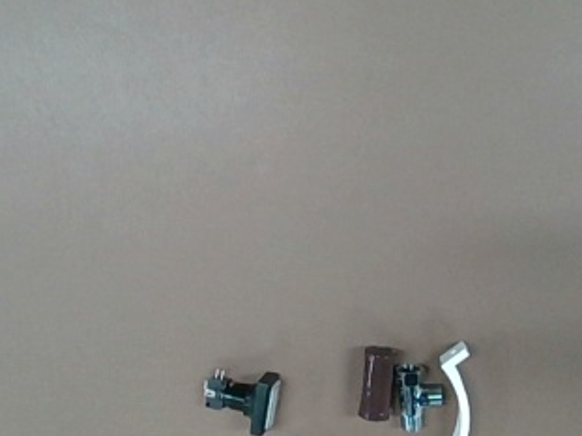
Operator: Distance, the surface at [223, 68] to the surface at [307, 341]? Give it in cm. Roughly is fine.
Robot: 25
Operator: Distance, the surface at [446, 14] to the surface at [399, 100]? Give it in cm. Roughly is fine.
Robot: 8
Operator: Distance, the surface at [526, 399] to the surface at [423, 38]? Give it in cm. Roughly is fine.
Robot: 33
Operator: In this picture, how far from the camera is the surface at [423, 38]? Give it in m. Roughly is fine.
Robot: 0.61
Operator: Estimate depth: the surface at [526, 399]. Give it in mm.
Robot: 631
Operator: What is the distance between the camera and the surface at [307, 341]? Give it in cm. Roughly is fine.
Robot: 64
